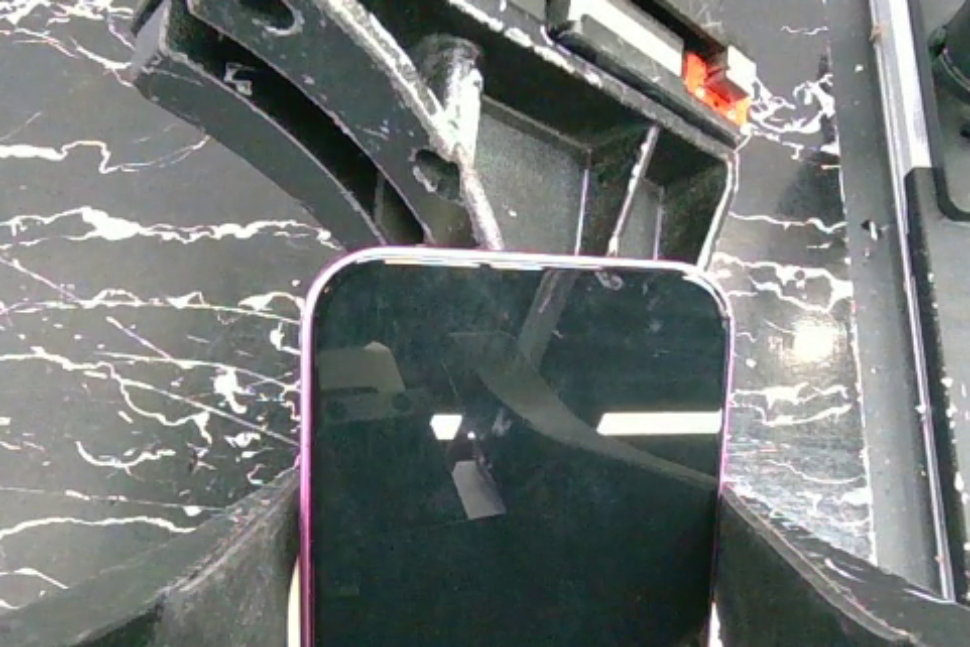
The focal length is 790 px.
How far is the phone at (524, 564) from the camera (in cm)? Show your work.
Physical size ≈ 6.8 cm
Edge pixels: (303, 561), (712, 568)
Apparent size = √((712 − 303)² + (568 − 561)²) = 409 px
Distance from the camera = focal length × physical size ÷ apparent size = 790 × 6.8 ÷ 409 = 13.1 cm
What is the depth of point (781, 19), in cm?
44.7
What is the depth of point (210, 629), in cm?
9.4
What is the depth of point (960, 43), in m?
0.41
